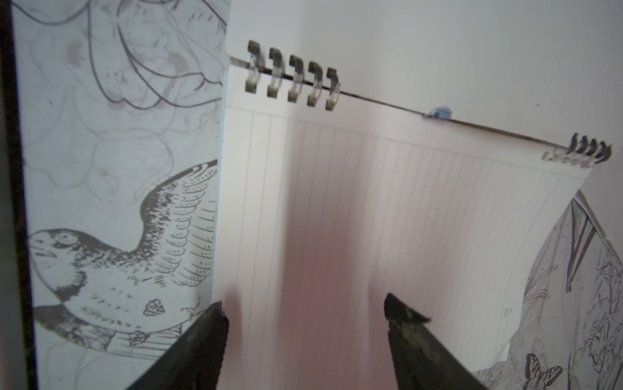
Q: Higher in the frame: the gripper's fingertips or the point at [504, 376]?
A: the gripper's fingertips
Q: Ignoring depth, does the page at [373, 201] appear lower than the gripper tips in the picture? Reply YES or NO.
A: NO
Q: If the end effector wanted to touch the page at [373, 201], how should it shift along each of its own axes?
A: right by 0.039 metres / up by 0.025 metres / forward by 0.051 metres
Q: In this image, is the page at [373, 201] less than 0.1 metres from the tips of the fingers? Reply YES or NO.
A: YES
